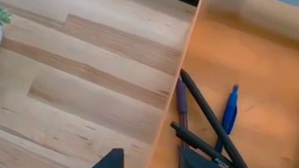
### If the gripper moves 10 cm in the direction it points, is it still short of the orange bin near (265, 102), or not? Reply YES or NO.
YES

### Side offset from my fingertips to the orange bin near (265, 102) (centimeters)? Digits only. Count left as positive.
-15.7

